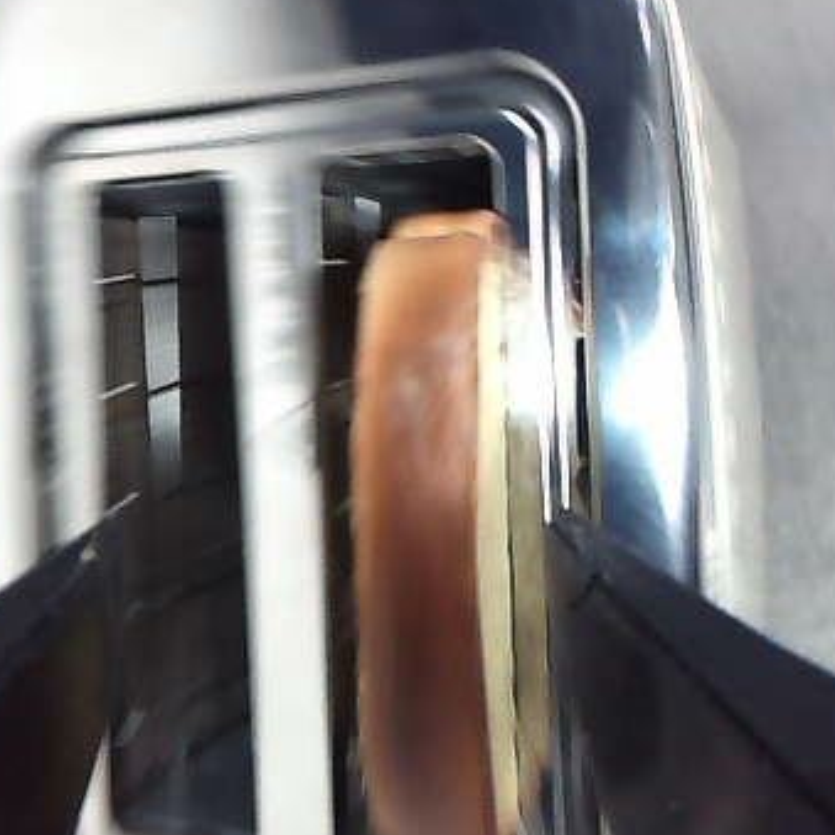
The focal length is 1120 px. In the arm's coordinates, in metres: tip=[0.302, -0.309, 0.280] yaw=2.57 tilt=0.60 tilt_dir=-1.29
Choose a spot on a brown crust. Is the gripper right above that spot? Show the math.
Brown crust: at (415, 373)
Where the gripper would land: (492, 530)
Offset right in the image ≈ -0.012 m
Offset up in the image ≈ 0.023 m
Image right, in the arm's axes = (cos(yaw), sin(yaw)) = (cos(2.57), sin(2.57)) = (-0.841, 0.541)
Image up, in the arm's axes = (-sin(yaw), cos(yaw)) = (-0.541, -0.841)
Move = offset right · image right + offset up · image up = -0.012 · (-0.841, 0.541) + 0.023 · (-0.541, -0.841) = (-0.002, -0.026) m
Target = tip + move = (0.302, -0.309) + (-0.002, -0.026) = (0.300, -0.335) m
Length of the move = √((-0.002)² + (-0.026)²) = 0.026 m
Lined up (within 0.02 m)? 0.026 ≥ 0.02, so no
